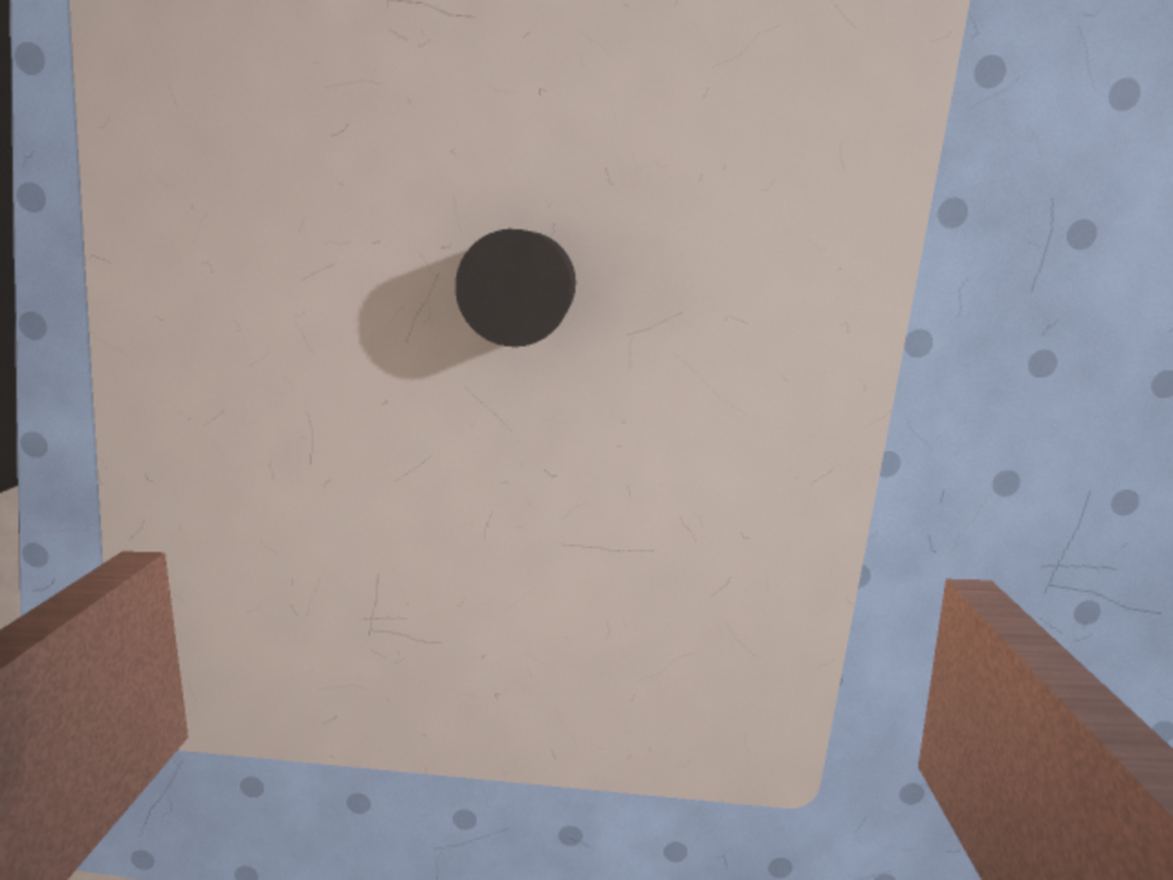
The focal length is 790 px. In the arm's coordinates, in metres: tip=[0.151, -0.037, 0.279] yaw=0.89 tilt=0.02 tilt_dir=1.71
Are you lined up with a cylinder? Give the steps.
Cylinder: at (515, 286)
Spot straight below the gripper: (588, 371)
Gap right in the picture ~ -0.023 m
Gap up in the picture ~ 0.033 m
Picture right, in the arm's axes = (cos(yaw), sin(yaw)) = (cos(0.89), sin(0.89)) = (0.629, 0.777)
Picture up, in the arm's axes = (-sin(yaw), cos(yaw)) = (-0.777, 0.629)
Move = gap right * picture right + gap up * picture up = -0.023 * (0.629, 0.777) + 0.033 * (-0.777, 0.629) = (-0.040, 0.003) m
New position = tip + move = (0.151, -0.037) + (-0.040, 0.003) = (0.111, -0.034) m
Length of the move = sqrt((-0.040)**2 + 0.003**2) = 0.040 m
Lined up (within 0.02 m)? 0.040 >= 0.02, so no
